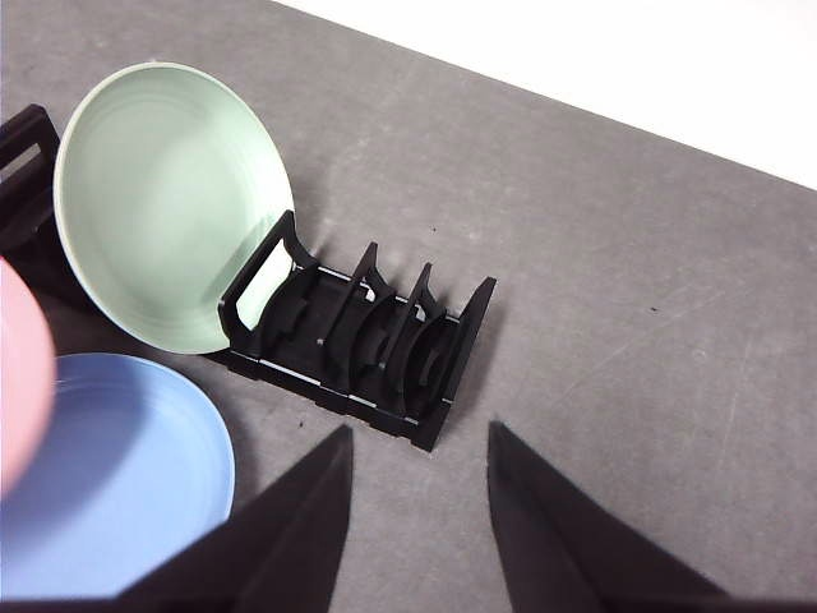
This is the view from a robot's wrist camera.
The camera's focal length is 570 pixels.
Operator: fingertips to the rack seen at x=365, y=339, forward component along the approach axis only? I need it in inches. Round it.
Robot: 13 inches
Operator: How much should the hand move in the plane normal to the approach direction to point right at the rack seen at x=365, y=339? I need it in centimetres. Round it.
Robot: 4 centimetres left, then 12 centimetres down
